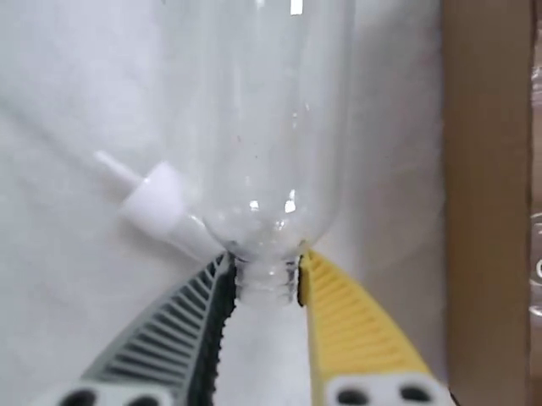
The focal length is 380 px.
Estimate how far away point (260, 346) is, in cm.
15.2
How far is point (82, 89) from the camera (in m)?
0.145
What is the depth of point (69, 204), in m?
0.148
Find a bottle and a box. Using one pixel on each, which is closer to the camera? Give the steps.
Bottle: at (277, 57), depth ≈ 13.6 cm
Box: at (488, 35), depth ≈ 11.4 cm
Comparison: 11.4 < 13.6
Closer to the camera: box
